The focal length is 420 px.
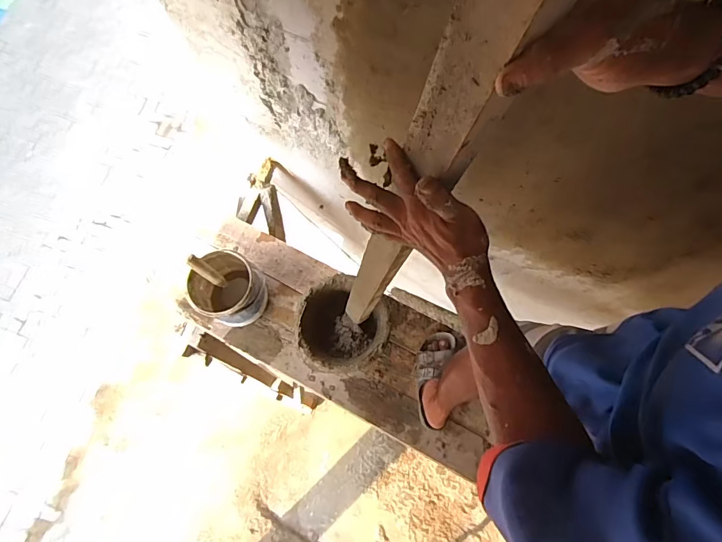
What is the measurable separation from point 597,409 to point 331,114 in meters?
0.90

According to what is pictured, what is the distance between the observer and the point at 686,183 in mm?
723

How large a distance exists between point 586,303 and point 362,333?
79.7 centimetres

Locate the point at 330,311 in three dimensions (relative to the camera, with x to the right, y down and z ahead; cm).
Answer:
(-8.9, 11.9, 124.0)

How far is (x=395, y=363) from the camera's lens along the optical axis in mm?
1238

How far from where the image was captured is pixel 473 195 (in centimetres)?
109.9

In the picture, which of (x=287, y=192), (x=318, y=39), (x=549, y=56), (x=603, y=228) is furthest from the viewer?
(x=287, y=192)

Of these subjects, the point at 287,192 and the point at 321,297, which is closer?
the point at 321,297

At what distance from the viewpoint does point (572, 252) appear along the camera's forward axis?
3.813ft

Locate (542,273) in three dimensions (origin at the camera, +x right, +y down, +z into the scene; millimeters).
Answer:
(585, 9, 1358)

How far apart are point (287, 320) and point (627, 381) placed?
1.01m

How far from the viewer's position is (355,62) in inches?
32.79

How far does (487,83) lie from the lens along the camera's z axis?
273 mm

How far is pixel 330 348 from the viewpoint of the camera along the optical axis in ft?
3.94

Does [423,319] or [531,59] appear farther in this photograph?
[423,319]

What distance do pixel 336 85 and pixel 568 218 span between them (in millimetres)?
635

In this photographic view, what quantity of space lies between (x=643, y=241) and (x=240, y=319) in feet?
3.36

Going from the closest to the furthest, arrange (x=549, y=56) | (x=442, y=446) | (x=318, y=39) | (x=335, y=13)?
(x=549, y=56) < (x=335, y=13) < (x=318, y=39) < (x=442, y=446)

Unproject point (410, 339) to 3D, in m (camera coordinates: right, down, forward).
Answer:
(0.147, 0.204, 1.254)

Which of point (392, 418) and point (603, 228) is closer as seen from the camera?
point (603, 228)

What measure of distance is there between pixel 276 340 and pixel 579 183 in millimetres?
895

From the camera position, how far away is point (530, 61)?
24.6 centimetres

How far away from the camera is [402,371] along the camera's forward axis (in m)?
1.24
